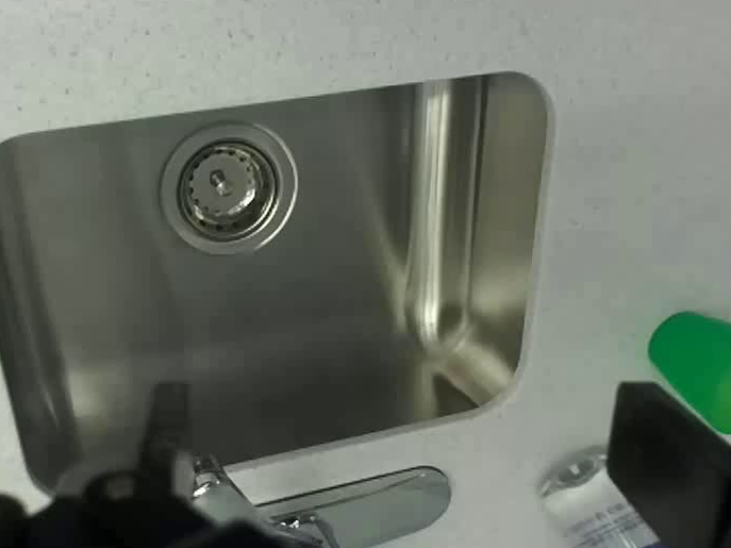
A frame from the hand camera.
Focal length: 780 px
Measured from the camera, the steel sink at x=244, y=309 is 55.7 centimetres away.
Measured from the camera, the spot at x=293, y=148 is 53.0 centimetres away.
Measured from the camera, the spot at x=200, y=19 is 42.1 centimetres away.
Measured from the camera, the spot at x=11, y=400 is 46.6 centimetres away.
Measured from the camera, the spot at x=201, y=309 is 54.1 centimetres away.
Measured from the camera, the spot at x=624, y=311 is 63.5 centimetres away.
